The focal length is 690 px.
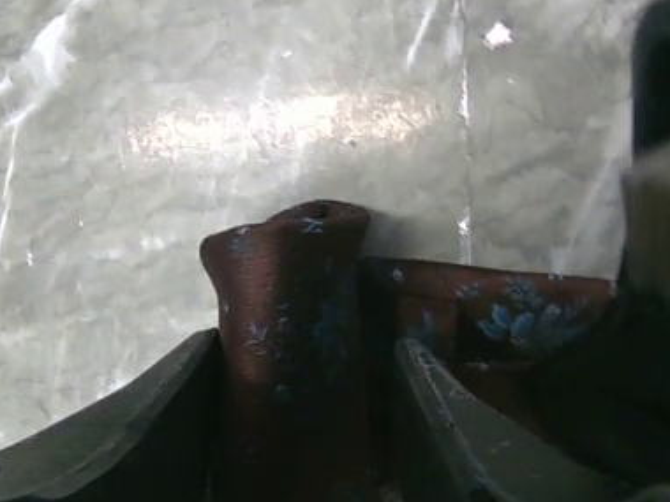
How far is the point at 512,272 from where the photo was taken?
0.555ft

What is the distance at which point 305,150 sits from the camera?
0.180 m

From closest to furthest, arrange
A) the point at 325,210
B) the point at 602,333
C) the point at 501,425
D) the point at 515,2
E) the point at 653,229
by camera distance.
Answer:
the point at 653,229
the point at 501,425
the point at 602,333
the point at 325,210
the point at 515,2

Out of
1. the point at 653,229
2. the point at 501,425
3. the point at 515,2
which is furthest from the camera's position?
the point at 515,2

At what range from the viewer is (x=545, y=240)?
169 mm

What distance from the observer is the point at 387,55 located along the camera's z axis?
173 millimetres

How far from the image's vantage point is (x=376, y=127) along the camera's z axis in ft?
0.576

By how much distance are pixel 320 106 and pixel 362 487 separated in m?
0.095

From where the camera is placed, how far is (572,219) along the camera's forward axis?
0.548 ft

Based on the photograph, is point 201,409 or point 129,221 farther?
point 129,221

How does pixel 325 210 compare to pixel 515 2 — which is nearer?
pixel 325 210

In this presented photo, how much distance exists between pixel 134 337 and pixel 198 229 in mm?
37

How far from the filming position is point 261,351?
0.124m

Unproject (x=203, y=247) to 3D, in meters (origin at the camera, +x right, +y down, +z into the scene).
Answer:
(-0.026, -0.001, 0.135)

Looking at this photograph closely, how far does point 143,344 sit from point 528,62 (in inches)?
4.99

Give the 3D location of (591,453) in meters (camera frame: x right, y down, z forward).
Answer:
(0.051, 0.040, 0.136)

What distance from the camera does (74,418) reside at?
3.80 inches

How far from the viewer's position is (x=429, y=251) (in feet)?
0.575

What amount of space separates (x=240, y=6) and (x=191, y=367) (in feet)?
0.336

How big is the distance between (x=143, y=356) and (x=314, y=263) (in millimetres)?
90

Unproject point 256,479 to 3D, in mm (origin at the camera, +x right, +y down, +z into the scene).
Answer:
(-14, 42, 124)

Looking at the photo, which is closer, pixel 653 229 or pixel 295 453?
pixel 653 229
